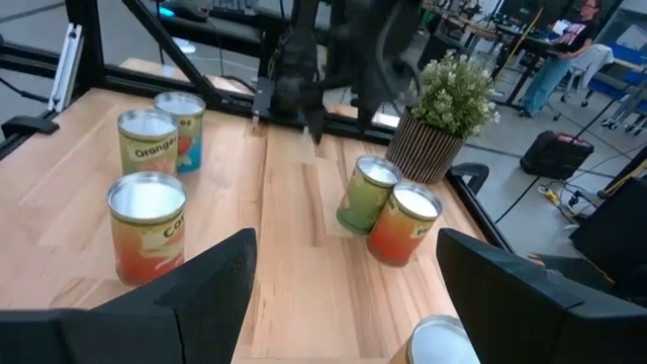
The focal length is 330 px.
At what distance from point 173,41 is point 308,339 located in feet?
1.790

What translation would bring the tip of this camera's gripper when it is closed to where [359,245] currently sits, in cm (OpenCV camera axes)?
(4.4, 6.9, 35.9)

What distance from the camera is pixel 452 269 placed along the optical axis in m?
0.096

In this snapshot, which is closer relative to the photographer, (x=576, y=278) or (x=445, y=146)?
(x=445, y=146)

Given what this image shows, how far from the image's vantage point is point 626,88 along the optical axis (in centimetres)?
476.5

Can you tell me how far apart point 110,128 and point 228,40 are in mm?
517

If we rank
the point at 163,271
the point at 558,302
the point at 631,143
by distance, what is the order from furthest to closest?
the point at 631,143
the point at 163,271
the point at 558,302

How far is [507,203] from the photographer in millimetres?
2544

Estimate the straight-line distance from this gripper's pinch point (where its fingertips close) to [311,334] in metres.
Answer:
0.271

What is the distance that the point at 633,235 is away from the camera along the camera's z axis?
191.0 cm

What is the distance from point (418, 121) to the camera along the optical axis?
1.964ft

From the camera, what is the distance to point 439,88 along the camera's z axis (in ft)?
1.846

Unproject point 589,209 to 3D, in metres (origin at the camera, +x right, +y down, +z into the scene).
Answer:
(2.216, 0.214, 2.664)

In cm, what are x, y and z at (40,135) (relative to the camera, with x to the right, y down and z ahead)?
(-40.6, -6.9, 46.8)

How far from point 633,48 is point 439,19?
2738mm

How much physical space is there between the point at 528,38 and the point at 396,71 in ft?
14.935

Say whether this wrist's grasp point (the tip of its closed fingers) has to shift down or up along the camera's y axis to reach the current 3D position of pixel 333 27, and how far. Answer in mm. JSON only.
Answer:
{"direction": "up", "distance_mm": 204}

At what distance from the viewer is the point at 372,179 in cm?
43.5

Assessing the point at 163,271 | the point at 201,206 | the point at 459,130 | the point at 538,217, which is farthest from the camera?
the point at 538,217

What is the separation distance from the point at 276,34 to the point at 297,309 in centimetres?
80.2

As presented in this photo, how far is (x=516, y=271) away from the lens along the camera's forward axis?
0.073 metres

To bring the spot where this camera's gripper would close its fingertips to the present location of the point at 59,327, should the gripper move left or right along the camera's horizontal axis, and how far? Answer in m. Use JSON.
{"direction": "left", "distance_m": 0.038}

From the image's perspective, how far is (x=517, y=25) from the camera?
3.883 meters

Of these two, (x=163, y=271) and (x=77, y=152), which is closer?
(x=163, y=271)

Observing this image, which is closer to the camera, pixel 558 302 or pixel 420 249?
pixel 558 302

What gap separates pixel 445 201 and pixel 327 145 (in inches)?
10.23

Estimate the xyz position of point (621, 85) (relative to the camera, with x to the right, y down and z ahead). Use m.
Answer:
(4.462, -1.463, 4.810)
